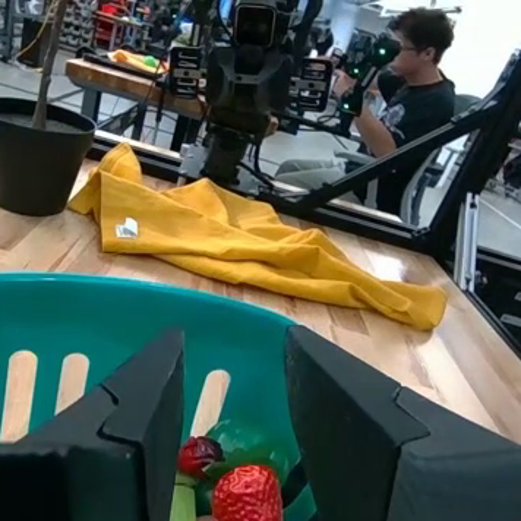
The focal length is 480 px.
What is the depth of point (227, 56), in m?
0.517
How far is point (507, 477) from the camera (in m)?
0.042
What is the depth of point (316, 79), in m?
0.549
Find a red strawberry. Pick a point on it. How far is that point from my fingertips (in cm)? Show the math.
Where the fingertips would meet: pixel (243, 350), depth: about 11.0 cm
Red strawberry: pixel (246, 495), depth: about 20.3 cm
Forward = object depth - fingertip depth = 20.3 - 11.0 = 9.3 cm
Right of the fingertips: about 1.0 cm
Down from the fingertips: about 7.9 cm
Straight-line distance = sqrt(forward^2 + right^2 + down^2) = sqrt(9.3^2 + 1.0^2 + 7.9^2) = 12.2 cm
